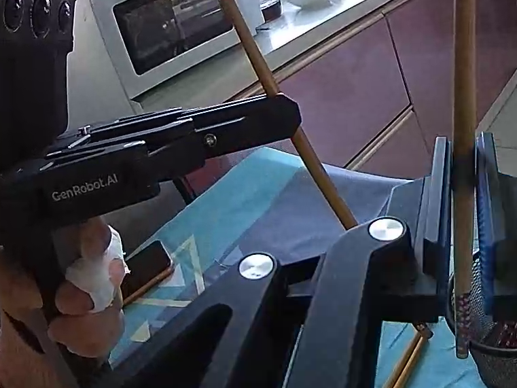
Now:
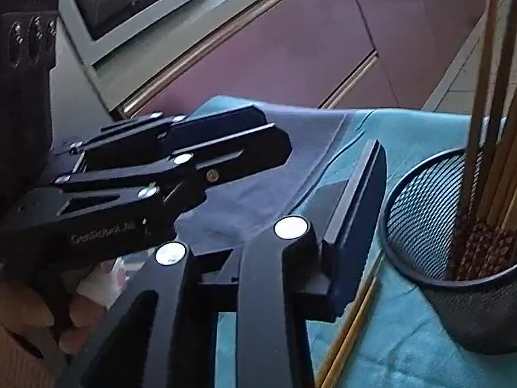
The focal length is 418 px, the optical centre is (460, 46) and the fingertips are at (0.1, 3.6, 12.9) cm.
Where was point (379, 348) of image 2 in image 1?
out of view
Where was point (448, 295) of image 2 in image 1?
[490, 356]
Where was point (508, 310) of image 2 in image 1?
out of view
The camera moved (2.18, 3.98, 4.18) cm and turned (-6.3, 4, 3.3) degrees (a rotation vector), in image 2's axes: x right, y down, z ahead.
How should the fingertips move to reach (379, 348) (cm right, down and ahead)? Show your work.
Same point in image 1: out of view, so can't triangulate
Depth ≈ 20.7 cm
Right of the camera ≈ -5.1 cm
Down from the camera ≈ 18.8 cm
Offset = (right, down, depth) - fingertips = (-5.1, 18.8, 20.7) - (0.1, 3.6, 12.9) = (-5.2, 15.2, 7.8) cm
Would closing now pinch that exact spot? no
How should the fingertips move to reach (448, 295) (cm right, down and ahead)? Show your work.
Same point in image 1: (490, 356)
Lens distortion: too large to triangulate
Depth ≈ 15.4 cm
Right of the camera ≈ -0.5 cm
Down from the camera ≈ 10.5 cm
Offset = (right, down, depth) - fingertips = (-0.5, 10.5, 15.4) - (0.1, 3.6, 12.9) = (-0.6, 6.9, 2.5) cm
Would closing now pinch that exact spot? no
